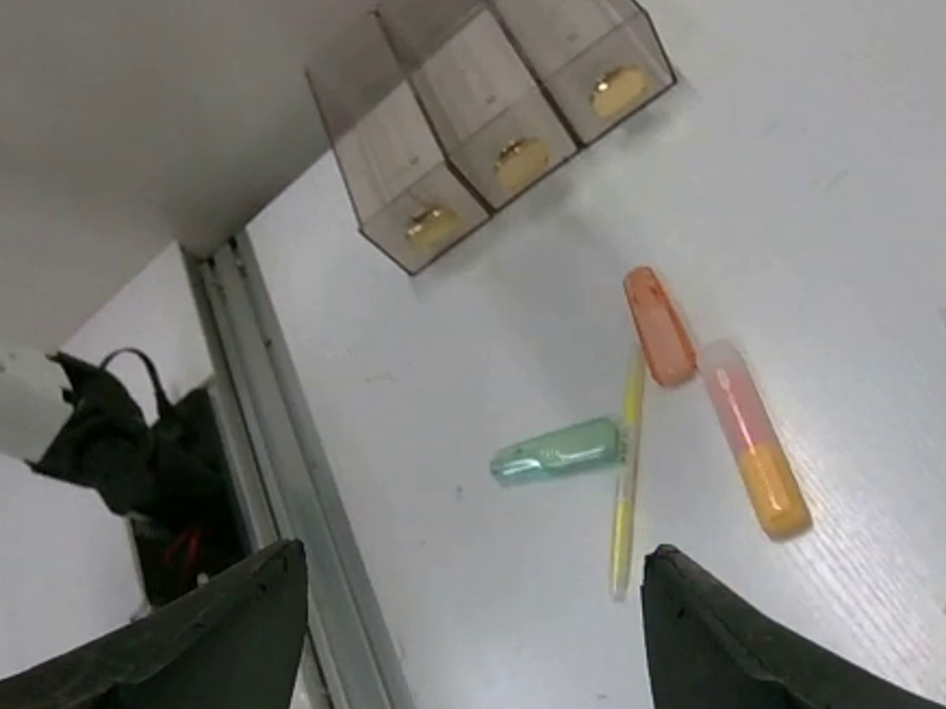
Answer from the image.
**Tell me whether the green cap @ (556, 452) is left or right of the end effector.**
Right

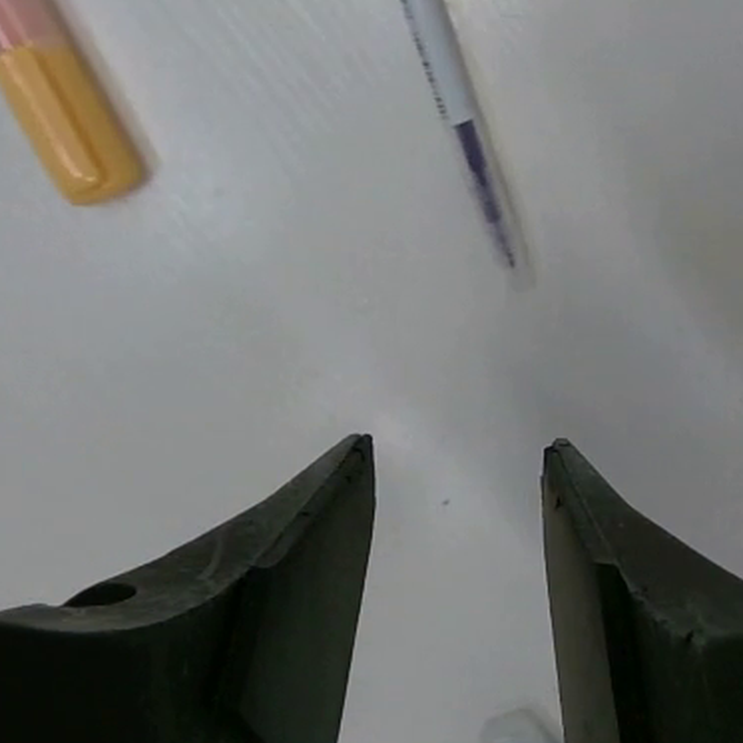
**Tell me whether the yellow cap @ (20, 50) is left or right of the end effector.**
Left

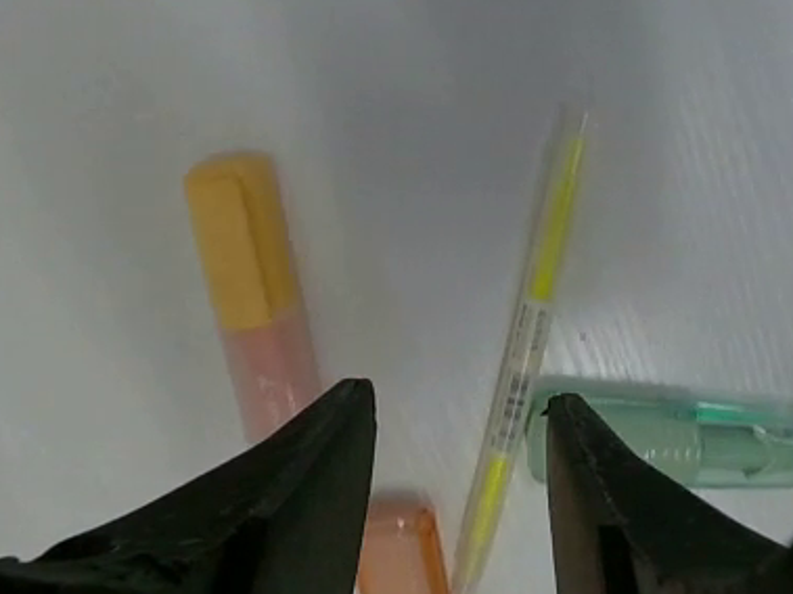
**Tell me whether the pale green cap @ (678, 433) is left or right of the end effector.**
Right

